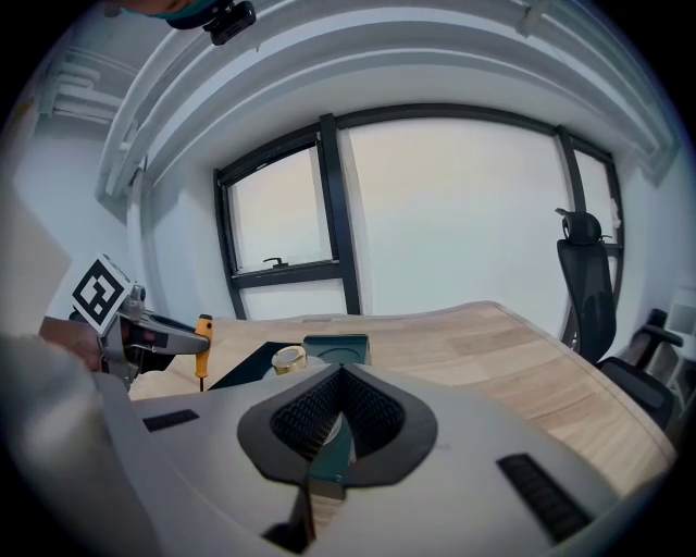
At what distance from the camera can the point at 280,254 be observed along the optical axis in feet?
3.215

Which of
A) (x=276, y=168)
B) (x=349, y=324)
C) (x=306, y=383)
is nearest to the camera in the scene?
(x=306, y=383)

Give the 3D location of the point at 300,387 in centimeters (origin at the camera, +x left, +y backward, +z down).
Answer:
(2.4, -7.5, 5.5)

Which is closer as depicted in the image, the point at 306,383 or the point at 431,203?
the point at 306,383

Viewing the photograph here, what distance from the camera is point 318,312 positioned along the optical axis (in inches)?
38.87

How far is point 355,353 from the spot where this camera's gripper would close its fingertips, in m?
0.181

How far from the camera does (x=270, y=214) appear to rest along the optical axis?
933 mm

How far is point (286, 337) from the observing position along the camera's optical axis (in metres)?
0.489

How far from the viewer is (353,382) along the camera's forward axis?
89mm

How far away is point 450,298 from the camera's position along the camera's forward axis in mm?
829

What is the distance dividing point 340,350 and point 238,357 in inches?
12.87

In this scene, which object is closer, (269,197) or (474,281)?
(474,281)

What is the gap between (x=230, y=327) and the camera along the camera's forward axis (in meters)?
0.614

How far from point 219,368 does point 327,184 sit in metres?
0.873

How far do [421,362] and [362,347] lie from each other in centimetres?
13.5

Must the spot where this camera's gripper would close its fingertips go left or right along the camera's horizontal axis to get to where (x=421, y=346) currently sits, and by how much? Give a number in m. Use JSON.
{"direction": "right", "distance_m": 0.181}

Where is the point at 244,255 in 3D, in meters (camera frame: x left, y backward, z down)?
(0.723, -1.036, -0.183)

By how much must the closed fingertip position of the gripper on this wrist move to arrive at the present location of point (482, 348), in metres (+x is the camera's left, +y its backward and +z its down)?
(-0.303, -0.180, 0.095)

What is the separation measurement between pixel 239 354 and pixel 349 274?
589 mm

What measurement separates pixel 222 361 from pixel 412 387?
51.5cm

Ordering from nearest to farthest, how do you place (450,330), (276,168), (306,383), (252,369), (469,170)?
(306,383) → (252,369) → (450,330) → (469,170) → (276,168)

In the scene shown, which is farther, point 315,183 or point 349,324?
point 315,183

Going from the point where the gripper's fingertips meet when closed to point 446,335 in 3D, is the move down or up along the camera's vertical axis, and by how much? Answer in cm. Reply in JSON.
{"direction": "down", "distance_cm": 8.6}

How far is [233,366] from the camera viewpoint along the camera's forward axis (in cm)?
35.0

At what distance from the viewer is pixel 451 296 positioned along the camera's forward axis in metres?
0.826

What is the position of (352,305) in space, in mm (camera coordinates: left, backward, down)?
(-29, -864, 127)

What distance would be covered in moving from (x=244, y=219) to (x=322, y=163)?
0.645 metres
